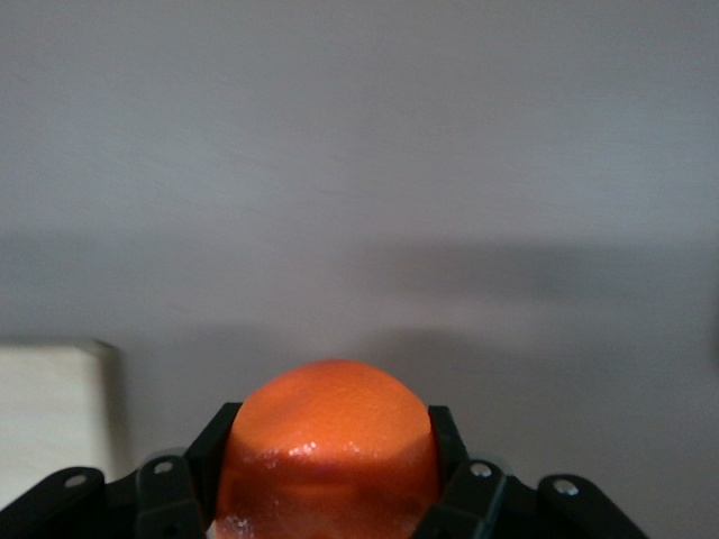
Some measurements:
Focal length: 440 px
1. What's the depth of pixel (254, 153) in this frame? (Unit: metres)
0.236m
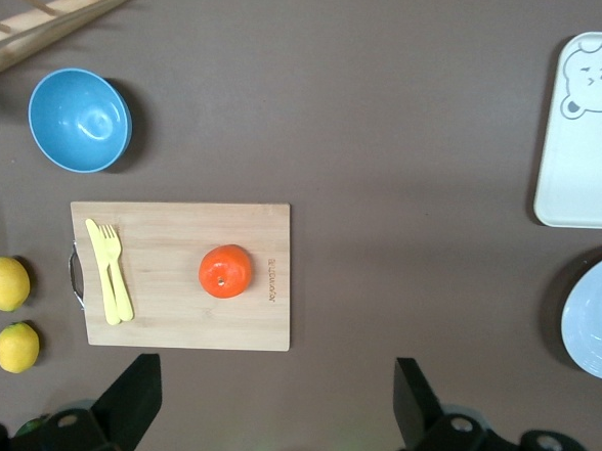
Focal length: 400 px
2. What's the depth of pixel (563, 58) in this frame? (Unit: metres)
0.538m
